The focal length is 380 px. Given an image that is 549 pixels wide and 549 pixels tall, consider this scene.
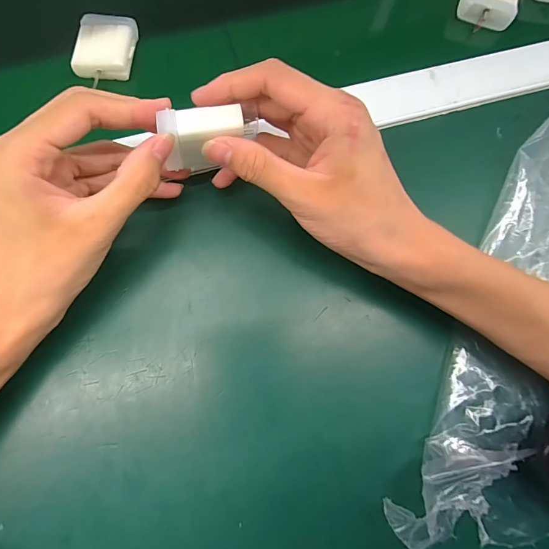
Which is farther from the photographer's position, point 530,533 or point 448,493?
point 530,533

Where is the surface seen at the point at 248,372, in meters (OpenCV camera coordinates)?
(-0.017, 0.059, 0.241)

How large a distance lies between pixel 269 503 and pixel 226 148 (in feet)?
0.65

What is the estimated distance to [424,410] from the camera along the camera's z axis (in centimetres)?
24.8

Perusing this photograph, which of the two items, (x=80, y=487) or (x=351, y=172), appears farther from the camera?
(x=80, y=487)

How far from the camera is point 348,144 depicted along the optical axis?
0.618 ft

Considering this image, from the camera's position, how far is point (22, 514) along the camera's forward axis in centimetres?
20.7

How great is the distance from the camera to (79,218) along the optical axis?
174mm

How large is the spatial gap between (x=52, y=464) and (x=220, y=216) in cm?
17.8

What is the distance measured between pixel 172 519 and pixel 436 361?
178 mm

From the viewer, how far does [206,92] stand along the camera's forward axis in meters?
0.20

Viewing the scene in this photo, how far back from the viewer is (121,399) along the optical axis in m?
0.23

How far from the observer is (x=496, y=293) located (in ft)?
0.70

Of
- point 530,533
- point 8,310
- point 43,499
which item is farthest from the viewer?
point 530,533

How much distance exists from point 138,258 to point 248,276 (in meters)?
0.07

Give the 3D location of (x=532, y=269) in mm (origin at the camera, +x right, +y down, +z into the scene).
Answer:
(169, -6, 276)

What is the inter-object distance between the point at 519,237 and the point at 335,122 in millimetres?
166

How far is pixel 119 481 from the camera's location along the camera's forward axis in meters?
0.22

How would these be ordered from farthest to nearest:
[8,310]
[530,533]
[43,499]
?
[530,533]
[43,499]
[8,310]

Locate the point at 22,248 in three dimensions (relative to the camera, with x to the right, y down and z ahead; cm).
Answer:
(-11.9, -1.3, 16.6)

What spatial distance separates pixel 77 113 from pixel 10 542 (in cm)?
22.8

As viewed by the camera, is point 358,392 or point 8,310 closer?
point 8,310

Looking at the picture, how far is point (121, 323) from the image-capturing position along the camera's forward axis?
0.23m
